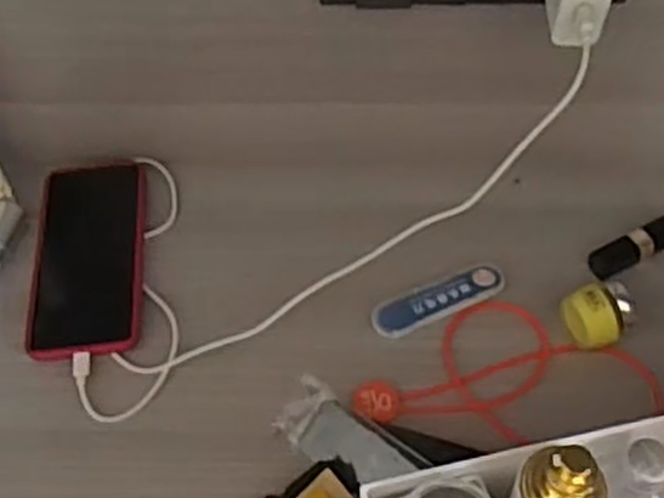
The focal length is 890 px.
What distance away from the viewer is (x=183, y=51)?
658mm

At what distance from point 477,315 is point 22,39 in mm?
373

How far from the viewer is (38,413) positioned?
0.595 metres

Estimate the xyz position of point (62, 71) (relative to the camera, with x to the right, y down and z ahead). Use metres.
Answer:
(-0.196, -0.129, 0.654)

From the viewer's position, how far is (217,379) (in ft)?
1.970

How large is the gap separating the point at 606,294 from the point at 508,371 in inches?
3.27

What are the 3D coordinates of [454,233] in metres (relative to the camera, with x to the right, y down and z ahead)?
(0.090, -0.011, 0.652)

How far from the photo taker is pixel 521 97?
25.66 inches

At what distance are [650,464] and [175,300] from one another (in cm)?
33.8

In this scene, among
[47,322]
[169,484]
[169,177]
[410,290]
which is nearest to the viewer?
[169,484]

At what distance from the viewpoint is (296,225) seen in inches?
26.88

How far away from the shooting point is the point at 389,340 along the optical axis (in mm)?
613

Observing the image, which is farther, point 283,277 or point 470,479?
point 283,277

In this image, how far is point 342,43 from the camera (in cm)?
65.7

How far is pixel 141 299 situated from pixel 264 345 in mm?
97

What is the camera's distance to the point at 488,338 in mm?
613

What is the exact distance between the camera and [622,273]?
0.634 meters

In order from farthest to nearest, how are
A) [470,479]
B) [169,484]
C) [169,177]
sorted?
[169,177] > [169,484] > [470,479]

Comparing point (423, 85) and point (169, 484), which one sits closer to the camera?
point (169, 484)

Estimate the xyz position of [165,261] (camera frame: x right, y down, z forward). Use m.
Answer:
(-0.121, 0.009, 0.653)

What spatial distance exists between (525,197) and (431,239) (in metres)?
0.085

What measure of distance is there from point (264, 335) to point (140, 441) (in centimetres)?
10.6

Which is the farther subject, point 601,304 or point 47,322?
point 47,322
